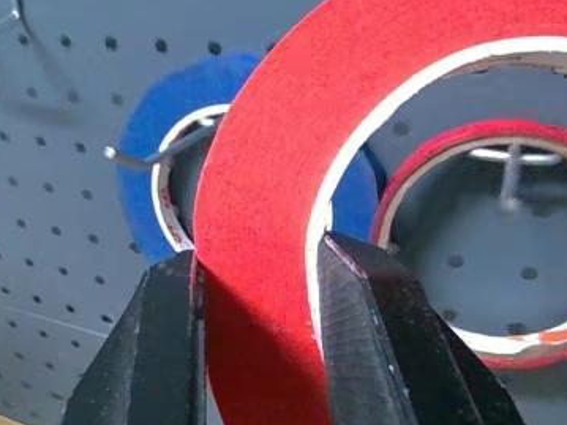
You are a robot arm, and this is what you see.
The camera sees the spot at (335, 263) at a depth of 3.6 inches.
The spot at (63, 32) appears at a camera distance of 10.0 inches.
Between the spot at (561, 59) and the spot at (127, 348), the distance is 3.3 inches.
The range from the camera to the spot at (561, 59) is 4.2 inches.
